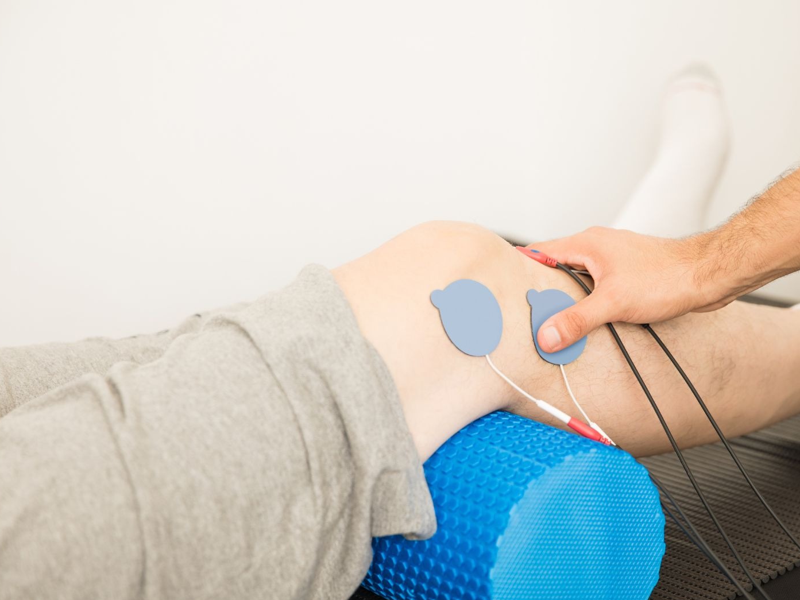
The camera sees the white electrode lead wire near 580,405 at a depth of 25.8 in.
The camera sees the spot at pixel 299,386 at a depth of 20.6 in.
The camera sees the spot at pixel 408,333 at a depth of 22.7 in.
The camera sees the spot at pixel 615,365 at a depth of 26.6 in.
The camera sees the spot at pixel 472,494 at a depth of 21.5 in.
